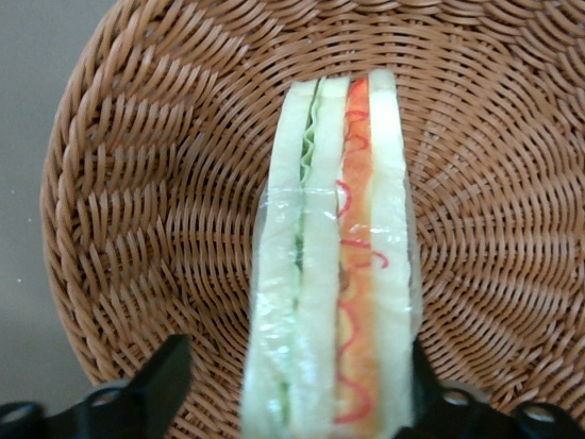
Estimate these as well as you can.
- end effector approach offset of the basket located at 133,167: 3.9 cm.
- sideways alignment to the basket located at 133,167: Left: 7.7 cm.
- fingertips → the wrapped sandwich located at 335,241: 5.4 cm.
